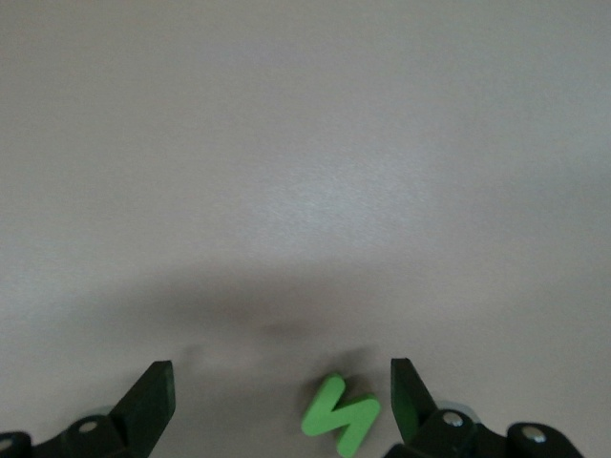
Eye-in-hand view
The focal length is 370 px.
To face the green letter @ 341,416 head-on, the hand should translate 26 mm to the right and 28 mm down.
